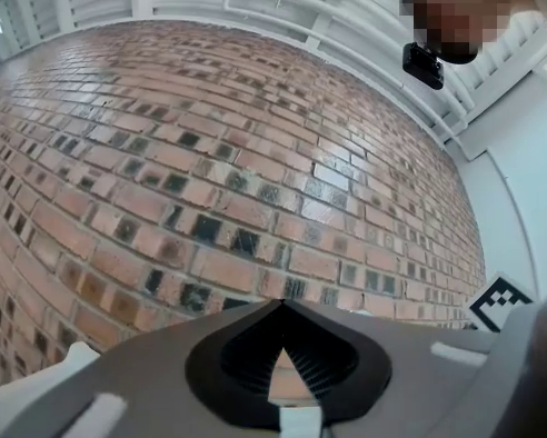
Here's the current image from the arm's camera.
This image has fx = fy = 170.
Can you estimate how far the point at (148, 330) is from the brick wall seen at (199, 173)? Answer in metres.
0.308 m

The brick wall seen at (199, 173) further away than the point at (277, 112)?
no

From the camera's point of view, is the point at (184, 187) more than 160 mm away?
yes

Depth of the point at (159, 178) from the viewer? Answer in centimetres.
30.3 cm

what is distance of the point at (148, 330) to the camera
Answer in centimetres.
20.8 cm

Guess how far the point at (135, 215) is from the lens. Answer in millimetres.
266 mm

